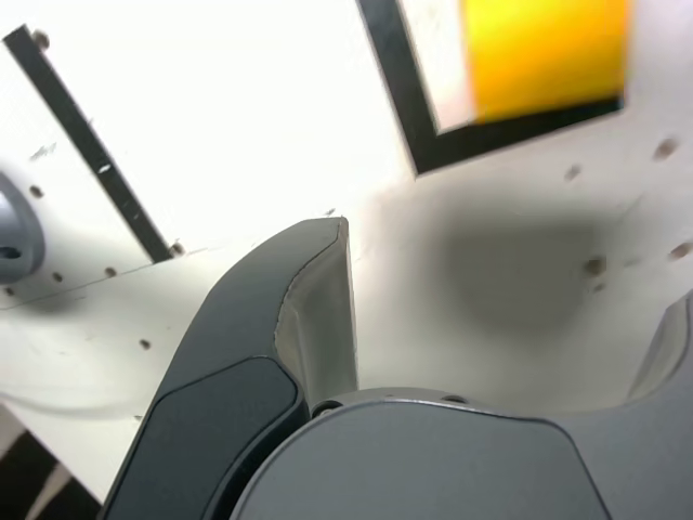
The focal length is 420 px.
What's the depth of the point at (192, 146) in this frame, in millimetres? around 241 mm
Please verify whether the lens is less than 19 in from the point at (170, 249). yes
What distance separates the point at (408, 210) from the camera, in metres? around 0.233 m
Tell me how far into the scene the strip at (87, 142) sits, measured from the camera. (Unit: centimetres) around 25.4 cm
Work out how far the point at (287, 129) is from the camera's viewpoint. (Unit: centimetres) around 22.4 cm
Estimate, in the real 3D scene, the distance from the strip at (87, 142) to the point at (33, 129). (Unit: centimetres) around 3.7 cm
